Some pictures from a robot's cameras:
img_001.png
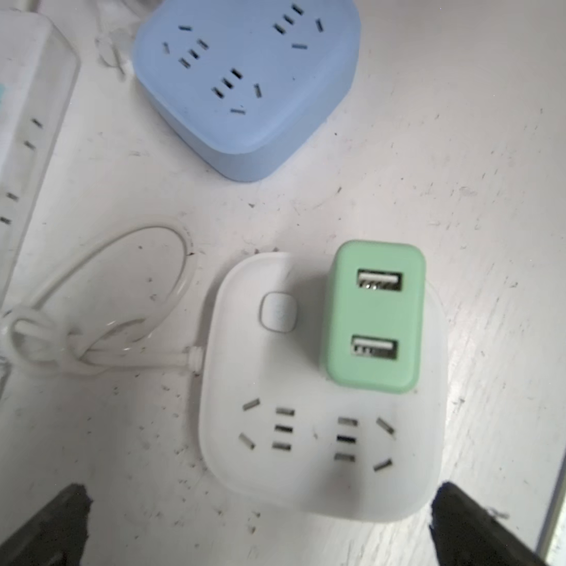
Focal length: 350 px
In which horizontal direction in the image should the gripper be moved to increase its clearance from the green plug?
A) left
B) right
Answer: A
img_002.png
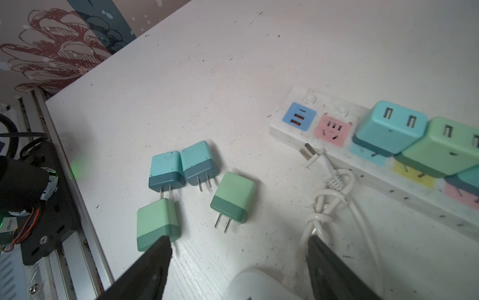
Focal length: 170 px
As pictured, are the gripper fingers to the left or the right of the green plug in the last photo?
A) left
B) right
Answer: B
